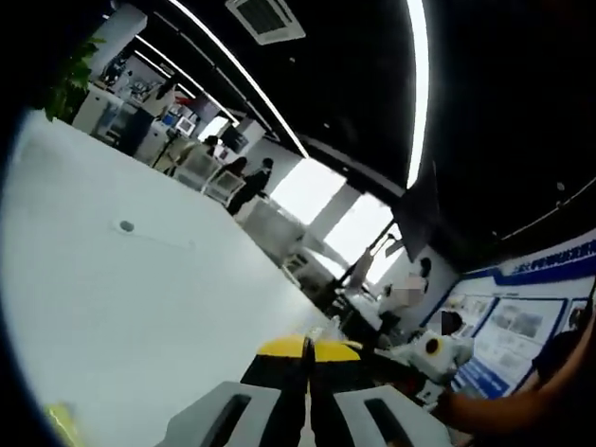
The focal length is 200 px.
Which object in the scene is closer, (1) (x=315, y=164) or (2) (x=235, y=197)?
(2) (x=235, y=197)

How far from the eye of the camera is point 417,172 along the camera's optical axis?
7.483 feet

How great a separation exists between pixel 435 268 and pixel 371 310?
3.627 m

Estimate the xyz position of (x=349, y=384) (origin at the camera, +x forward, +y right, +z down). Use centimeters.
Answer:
(5.7, 1.9, 6.1)

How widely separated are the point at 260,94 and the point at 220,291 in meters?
4.181

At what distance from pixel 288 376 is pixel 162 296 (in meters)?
0.318

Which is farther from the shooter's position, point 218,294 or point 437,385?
point 218,294

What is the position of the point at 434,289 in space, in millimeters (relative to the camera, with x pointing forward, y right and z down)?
(3368, 2889, 1343)

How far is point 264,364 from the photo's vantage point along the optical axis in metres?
0.073

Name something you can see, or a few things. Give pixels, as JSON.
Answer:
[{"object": "table", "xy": [138, 299]}]

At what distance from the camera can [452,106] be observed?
4.310 feet

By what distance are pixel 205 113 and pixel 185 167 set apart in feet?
4.073

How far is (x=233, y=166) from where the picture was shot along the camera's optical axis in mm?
2885

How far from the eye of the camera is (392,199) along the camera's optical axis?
4.197 metres

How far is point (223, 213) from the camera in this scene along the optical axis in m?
1.047

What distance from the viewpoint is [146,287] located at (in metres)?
0.258

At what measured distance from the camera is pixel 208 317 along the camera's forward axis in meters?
0.322
